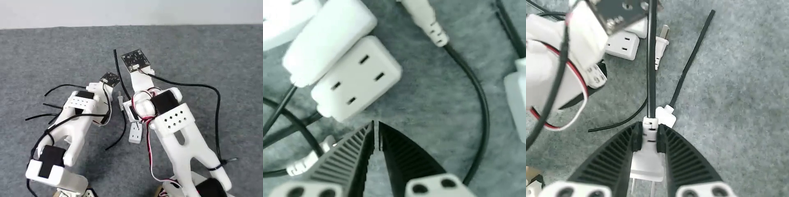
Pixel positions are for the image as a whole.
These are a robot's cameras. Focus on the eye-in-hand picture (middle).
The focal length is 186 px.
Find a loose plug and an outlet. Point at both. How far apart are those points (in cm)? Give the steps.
Loose plug: pixel (425, 18), depth ≈ 9.2 cm
Outlet: pixel (360, 78), depth ≈ 9.5 cm
Difference across the image ≈ 4.4 cm
Depth difference = 9.5 − 9.2 = 0.3 cm
Straight-line distance = √(difference across the image² + depth difference²) = √(4.4² + 0.3²) = 4.4 cm
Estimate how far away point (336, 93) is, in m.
0.10
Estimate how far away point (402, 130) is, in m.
0.12
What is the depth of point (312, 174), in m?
0.08
